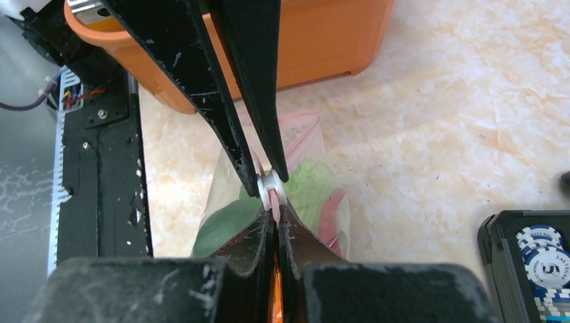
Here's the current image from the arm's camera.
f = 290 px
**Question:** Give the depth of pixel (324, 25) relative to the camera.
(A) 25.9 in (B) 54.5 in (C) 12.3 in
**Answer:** (C) 12.3 in

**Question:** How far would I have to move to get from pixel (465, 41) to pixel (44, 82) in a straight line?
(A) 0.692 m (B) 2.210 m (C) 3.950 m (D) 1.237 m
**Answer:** (A) 0.692 m

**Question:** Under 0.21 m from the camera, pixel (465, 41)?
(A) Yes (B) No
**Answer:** (B) No

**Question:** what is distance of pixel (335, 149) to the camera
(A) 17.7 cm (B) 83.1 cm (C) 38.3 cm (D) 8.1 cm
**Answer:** (C) 38.3 cm

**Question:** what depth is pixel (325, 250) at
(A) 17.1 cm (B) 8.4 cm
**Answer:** (B) 8.4 cm

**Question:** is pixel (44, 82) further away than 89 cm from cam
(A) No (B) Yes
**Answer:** (A) No

